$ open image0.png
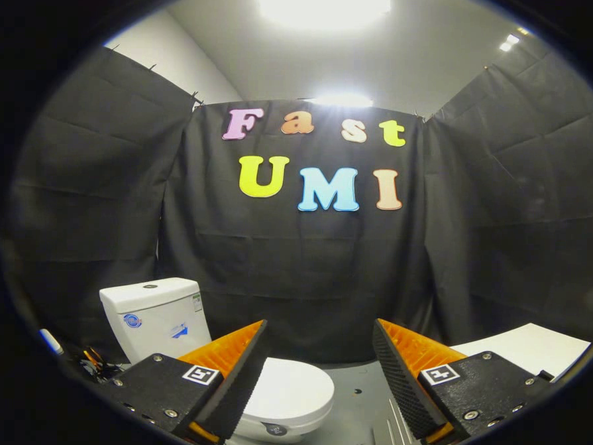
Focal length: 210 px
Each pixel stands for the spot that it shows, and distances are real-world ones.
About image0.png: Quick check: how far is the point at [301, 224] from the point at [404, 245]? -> 65 cm
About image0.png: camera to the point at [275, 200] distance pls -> 134 cm
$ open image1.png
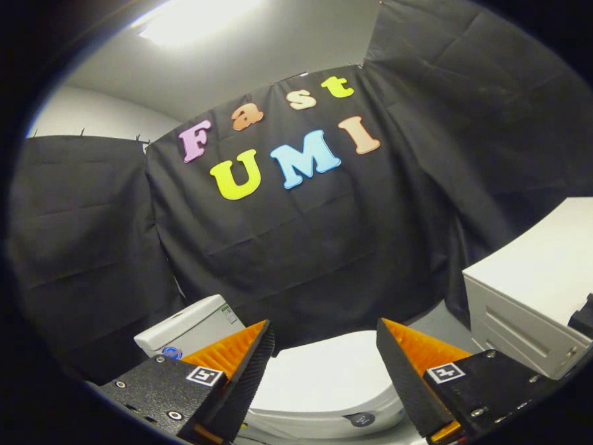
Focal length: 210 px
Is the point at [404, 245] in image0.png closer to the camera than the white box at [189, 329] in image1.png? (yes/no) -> no
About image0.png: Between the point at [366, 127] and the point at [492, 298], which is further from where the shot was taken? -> the point at [366, 127]
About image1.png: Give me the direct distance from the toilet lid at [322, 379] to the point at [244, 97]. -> 193 cm
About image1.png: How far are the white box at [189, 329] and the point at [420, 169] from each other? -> 136 cm
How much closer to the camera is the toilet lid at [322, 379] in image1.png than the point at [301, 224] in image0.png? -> 89 cm
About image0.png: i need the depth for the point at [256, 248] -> 131 cm
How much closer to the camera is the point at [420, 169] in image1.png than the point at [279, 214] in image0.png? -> 28 cm
